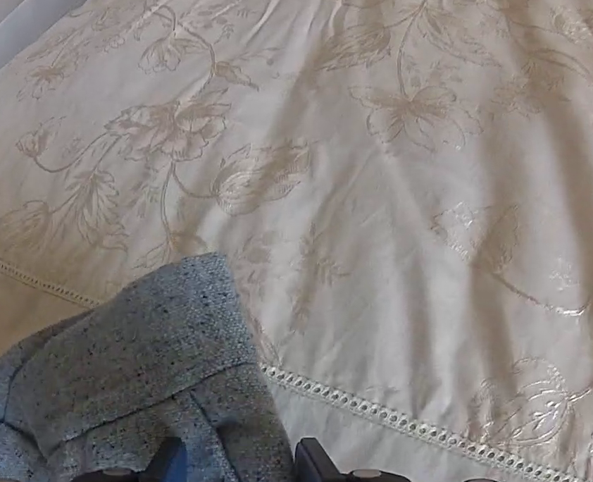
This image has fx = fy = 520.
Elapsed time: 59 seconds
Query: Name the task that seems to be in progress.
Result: Handling or folding a garment
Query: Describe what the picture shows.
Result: A gripper's dark tips are at the bottom edge near a speckled grey-blue fabric item lying on a cream cloth with a shiny floral pattern and a decorative openwork trim.
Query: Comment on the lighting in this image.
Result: Soft light with gentle shadows
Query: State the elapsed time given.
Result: 59 seconds
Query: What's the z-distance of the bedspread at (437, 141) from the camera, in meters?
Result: 0.280 metres.
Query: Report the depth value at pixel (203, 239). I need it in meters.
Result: 0.279 metres.
